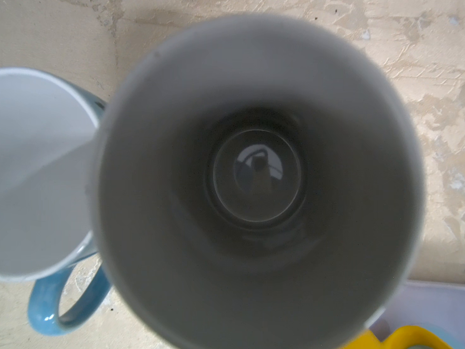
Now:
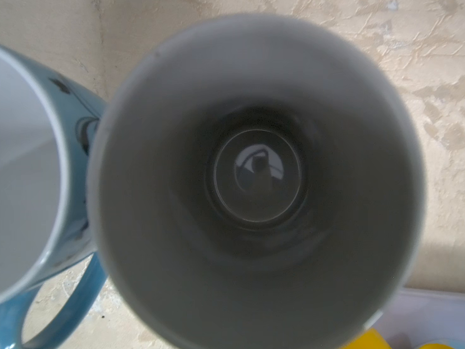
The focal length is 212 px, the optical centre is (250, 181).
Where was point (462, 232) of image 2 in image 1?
[431, 228]
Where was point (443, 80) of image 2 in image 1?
[410, 98]
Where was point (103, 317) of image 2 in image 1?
[112, 310]
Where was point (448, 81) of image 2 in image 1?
[414, 98]
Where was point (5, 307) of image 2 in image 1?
[45, 283]
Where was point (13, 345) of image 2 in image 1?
[52, 316]
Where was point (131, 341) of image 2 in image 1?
[137, 332]
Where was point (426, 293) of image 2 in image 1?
hidden
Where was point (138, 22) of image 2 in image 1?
[149, 47]
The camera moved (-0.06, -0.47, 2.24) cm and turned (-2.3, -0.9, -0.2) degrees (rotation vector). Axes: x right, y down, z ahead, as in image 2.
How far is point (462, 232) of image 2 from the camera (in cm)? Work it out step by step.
In image 1: (431, 228)
Lens distortion: small
Corrected for the turn = (431, 228) rotated by (2.3, 0.9, 0.2) degrees = (435, 220)
Shift in x = 435 - 462 = -27 px
Pixels from centre = 435 - 250 = 185 px
Depth = (focal length * move right - pixels from centre * move ahead) / shift = (212 * (-0.06) - 185 * 2.24) / (-27) = (-12.72 - 414.4) / (-27) = -427.12 / (-27) = 15.8 cm
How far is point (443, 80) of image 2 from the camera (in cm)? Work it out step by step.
In image 1: (410, 98)
Lens distortion: small, but non-square pixels can throw off triangulation
Depth ≈ 15.6 cm
